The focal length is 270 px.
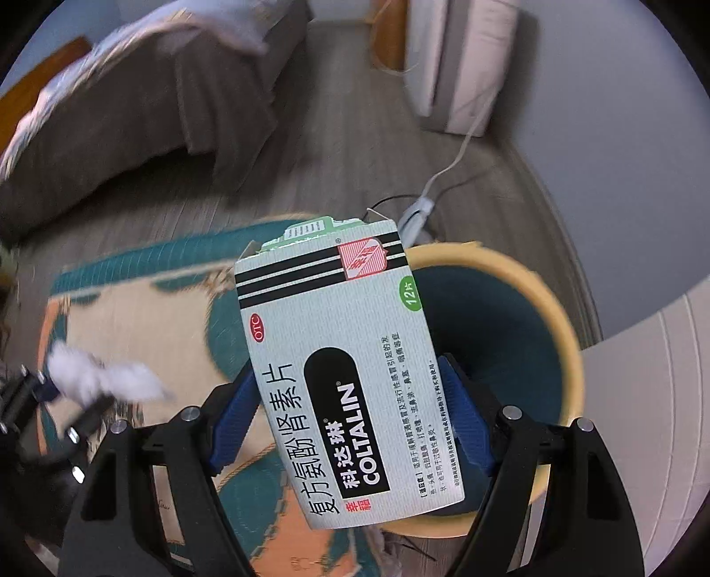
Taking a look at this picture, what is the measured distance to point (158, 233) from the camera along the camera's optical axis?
0.599m

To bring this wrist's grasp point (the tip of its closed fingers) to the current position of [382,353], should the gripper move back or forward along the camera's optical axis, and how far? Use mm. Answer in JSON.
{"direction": "back", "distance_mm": 31}

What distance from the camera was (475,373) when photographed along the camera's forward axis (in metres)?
0.371

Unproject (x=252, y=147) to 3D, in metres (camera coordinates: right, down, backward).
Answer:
(-0.275, -0.396, -0.648)

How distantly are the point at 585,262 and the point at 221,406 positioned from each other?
671 millimetres

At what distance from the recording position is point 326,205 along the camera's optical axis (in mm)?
612

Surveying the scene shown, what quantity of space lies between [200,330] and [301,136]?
28.40 inches

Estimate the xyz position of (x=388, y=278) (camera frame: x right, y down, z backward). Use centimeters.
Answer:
(1.4, -0.4, -10.3)

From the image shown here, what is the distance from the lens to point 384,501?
86mm

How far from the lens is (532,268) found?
53.6cm

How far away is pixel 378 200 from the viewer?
617 mm

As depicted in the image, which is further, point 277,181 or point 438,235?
point 277,181

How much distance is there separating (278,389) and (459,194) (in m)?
0.674

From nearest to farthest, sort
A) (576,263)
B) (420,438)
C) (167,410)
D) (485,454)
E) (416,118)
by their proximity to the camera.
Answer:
(485,454), (420,438), (167,410), (576,263), (416,118)

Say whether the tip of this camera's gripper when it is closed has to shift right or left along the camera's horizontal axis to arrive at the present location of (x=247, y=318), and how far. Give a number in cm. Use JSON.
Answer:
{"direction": "left", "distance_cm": 4.3}

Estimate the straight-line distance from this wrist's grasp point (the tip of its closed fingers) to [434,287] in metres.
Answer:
0.171

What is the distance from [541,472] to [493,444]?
18.5 cm

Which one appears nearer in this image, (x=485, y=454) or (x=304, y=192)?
(x=485, y=454)

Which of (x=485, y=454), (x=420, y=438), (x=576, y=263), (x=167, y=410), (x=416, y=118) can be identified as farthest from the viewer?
(x=416, y=118)

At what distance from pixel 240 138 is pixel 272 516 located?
75.3cm

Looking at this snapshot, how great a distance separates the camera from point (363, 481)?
0.291ft

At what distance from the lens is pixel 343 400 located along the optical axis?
0.314ft

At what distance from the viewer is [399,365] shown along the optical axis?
96 millimetres

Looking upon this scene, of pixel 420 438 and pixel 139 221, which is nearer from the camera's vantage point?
pixel 420 438

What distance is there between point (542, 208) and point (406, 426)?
0.727 meters

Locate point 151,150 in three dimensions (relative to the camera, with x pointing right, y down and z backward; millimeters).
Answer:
(-542, -379, -519)

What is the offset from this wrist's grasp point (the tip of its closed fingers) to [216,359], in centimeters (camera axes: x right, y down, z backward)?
(-12.8, 2.8, -9.9)
